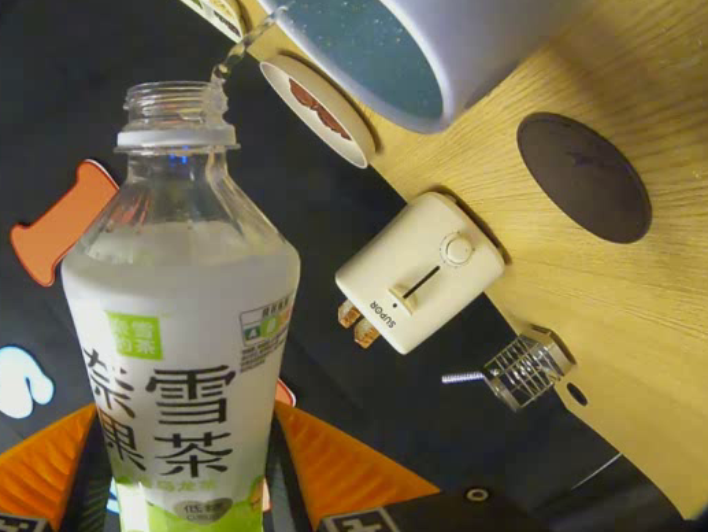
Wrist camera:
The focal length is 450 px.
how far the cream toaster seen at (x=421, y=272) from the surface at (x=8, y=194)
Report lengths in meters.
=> 0.819 m
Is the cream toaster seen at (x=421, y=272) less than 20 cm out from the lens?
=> No
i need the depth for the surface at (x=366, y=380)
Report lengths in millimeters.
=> 730 mm
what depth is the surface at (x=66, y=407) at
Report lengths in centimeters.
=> 76.1 cm
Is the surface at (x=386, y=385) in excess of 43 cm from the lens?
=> Yes
